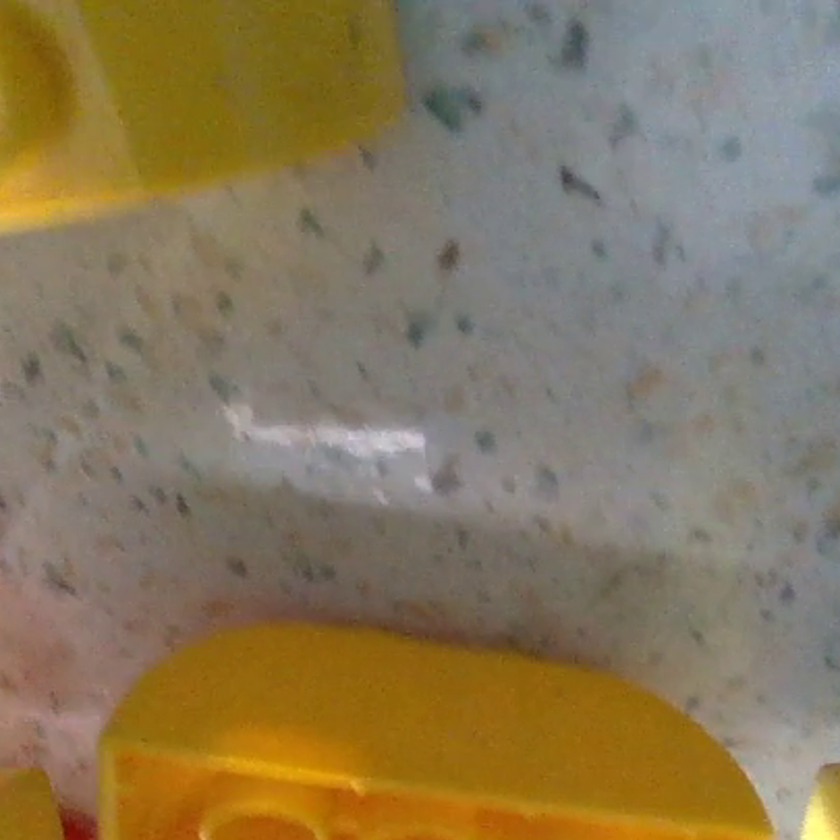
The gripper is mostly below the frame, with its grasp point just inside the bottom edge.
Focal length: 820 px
- Wrist camera up/down from the gripper axis toward the yellow brick: up
